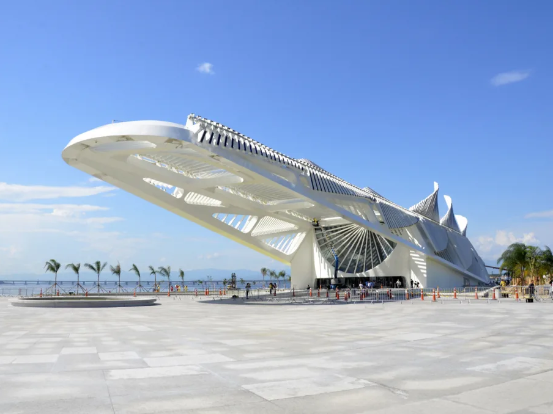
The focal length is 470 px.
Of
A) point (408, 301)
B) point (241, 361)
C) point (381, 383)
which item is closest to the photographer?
point (381, 383)

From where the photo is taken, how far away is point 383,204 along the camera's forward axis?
43.9 metres

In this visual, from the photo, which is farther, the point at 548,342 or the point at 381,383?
the point at 548,342

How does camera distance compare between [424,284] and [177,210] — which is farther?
[424,284]

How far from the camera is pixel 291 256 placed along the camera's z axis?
5427 cm

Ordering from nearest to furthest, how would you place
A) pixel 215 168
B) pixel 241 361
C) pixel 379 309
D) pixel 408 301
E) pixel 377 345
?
pixel 241 361 < pixel 377 345 < pixel 379 309 < pixel 408 301 < pixel 215 168

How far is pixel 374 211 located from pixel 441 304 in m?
17.3

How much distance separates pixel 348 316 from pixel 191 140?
13.1 meters

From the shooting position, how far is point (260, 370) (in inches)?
296

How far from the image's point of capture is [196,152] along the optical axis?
2749 centimetres

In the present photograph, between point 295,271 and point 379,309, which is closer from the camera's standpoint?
point 379,309

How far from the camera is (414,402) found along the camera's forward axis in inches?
222

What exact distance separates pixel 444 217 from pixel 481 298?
28.2m

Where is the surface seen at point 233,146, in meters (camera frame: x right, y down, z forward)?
(-2.49, -3.53, 27.48)

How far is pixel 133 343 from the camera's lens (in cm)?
1060

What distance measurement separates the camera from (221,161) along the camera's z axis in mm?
28190

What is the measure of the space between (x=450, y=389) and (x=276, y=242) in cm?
4955

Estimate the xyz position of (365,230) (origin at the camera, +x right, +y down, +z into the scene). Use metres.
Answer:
(9.91, 2.62, 52.34)

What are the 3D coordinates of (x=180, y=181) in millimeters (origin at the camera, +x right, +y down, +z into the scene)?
(-6496, -1724, 31801)

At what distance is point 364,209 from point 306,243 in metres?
13.5

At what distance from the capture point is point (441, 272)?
5004 centimetres

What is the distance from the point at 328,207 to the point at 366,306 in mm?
11824

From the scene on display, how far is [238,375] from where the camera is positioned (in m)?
7.15
